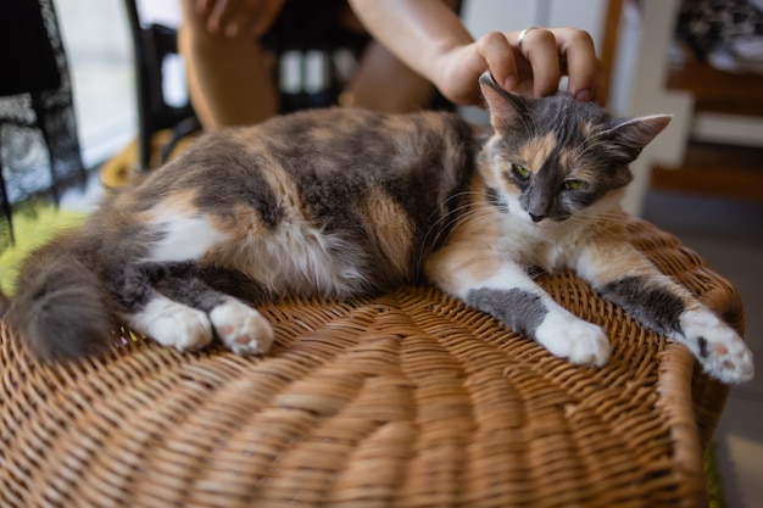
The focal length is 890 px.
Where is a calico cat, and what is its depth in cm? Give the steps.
Location: (368, 233)
Opposite edges: (27, 263), (618, 215)
Span in pixels = √((618 − 27)² + (263 − 215)²) = 593 px
Physical span ≈ 40.0 cm
Depth = focal length × physical span ÷ span in pixels = 890 × 40.0 ÷ 593 = 60.0 cm
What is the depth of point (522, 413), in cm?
48.2
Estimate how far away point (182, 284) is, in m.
0.56
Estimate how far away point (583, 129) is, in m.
0.59
